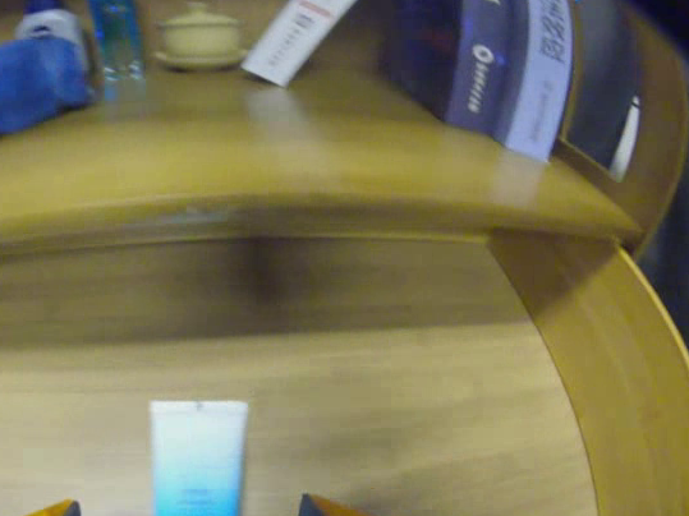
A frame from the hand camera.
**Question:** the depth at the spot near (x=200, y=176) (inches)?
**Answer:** 6.3 inches

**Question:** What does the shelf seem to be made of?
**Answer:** Wood, by the look of it.

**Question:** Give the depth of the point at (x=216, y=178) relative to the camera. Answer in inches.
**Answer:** 6.3 inches

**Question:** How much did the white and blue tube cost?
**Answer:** I can't tell what the tube cost from a photo.

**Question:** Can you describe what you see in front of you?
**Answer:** I see a yellowish-brown shelf unit with a curved side, and the picture is rather blurry. On the upper shelf there are a small lidded yellowish pot, some boxes, a clear bluish item and something blue that looks like cloth. Below it is a tube that fades from white to blue.

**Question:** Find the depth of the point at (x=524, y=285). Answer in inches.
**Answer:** 14.0 inches

